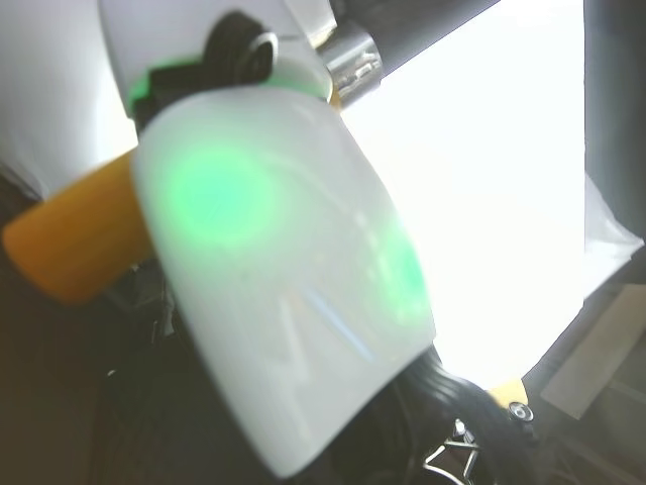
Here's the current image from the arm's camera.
Compute the depth of the point at 543,346 in camera coordinates. I need it in cm.
63.6 centimetres.
Estimate the camera's range to the point at 489,127. I need it in cm.
39.3 centimetres.
Report the depth value at the point at 599,450. I need it in cm.
174.3 centimetres.
whats closer to the camera the point at 621,161 or the point at 571,63
The point at 571,63.
